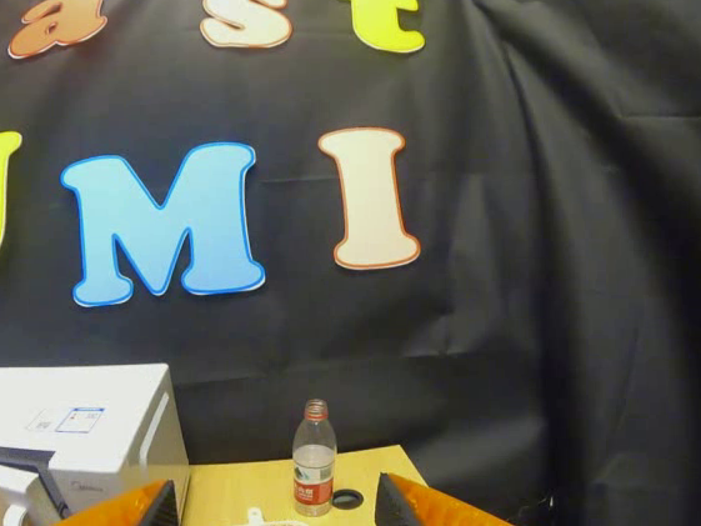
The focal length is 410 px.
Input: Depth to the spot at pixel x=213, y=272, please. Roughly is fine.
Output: Approximately 63 centimetres.
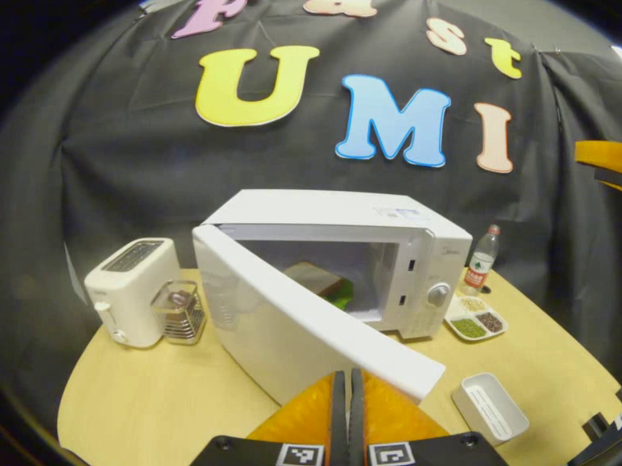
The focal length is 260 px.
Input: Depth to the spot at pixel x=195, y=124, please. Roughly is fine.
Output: Approximately 60 centimetres.
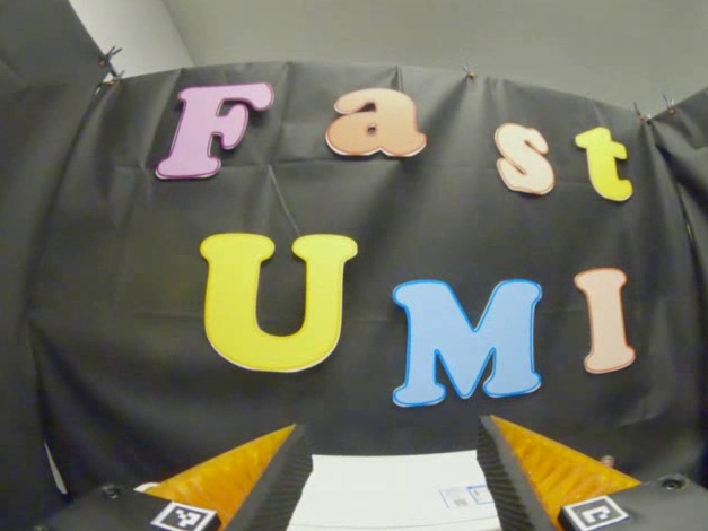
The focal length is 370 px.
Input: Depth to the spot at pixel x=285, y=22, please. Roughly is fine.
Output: Approximately 164 centimetres.
